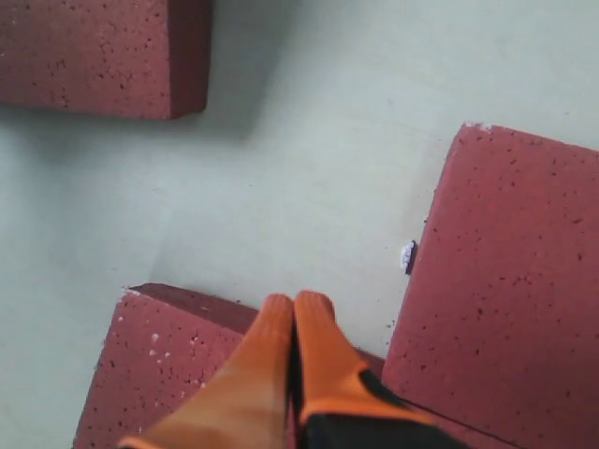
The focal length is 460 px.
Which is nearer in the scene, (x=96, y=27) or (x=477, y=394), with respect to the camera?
(x=477, y=394)

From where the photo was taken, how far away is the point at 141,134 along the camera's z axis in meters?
0.278

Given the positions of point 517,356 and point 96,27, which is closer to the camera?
point 517,356

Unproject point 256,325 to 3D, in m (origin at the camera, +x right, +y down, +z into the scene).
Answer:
(-0.009, 0.025, 0.096)

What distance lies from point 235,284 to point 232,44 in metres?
0.139

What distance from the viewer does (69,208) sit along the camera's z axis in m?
0.285

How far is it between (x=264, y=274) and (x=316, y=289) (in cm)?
3.1

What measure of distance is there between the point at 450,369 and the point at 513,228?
0.062 metres

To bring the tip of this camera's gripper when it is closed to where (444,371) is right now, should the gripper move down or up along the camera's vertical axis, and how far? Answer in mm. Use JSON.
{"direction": "down", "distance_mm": 36}

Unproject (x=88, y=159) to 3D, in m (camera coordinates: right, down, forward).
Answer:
(-0.128, -0.028, 0.284)

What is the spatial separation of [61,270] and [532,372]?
0.844ft

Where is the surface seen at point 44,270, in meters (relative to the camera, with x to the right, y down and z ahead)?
(-0.155, 0.041, 0.285)

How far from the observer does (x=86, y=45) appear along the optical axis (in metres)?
0.230

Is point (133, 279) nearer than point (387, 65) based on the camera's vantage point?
No

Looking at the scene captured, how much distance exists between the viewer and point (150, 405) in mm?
213

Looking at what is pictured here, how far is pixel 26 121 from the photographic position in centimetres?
29.5

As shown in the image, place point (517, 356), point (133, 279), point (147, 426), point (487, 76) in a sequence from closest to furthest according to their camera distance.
point (517, 356)
point (147, 426)
point (487, 76)
point (133, 279)

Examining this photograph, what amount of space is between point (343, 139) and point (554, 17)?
12.0 cm

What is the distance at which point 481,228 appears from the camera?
18.8 centimetres

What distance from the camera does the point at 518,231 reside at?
18.5cm

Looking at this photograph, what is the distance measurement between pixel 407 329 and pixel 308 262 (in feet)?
0.247

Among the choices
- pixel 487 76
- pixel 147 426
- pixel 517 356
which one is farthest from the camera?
pixel 487 76

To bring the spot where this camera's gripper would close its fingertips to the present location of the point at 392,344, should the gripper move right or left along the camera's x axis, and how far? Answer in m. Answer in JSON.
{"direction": "right", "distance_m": 0.040}

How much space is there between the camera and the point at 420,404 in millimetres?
189

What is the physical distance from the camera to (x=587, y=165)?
0.593 feet

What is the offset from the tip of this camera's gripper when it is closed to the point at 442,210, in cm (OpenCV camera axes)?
(6.0, -3.0, 7.2)

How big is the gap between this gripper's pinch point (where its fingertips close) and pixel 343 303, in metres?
0.132
